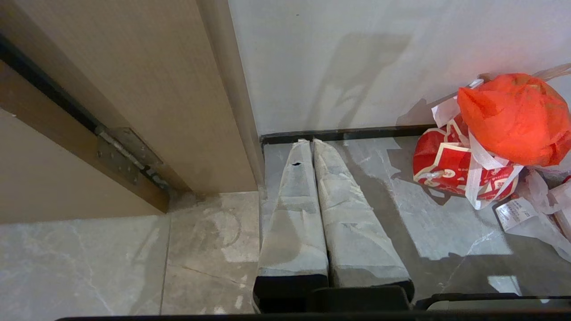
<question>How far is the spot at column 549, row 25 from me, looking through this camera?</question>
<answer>about 54.6 centimetres</answer>
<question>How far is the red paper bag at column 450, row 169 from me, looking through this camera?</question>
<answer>about 65.2 centimetres</answer>
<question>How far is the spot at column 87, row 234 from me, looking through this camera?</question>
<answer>about 77.4 centimetres</answer>
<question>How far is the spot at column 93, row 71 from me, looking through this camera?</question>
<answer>about 37.4 centimetres</answer>
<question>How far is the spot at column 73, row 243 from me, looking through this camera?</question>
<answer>about 76.9 centimetres</answer>
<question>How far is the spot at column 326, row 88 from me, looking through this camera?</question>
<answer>about 67.8 centimetres</answer>
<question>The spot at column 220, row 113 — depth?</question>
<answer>about 47.1 centimetres</answer>
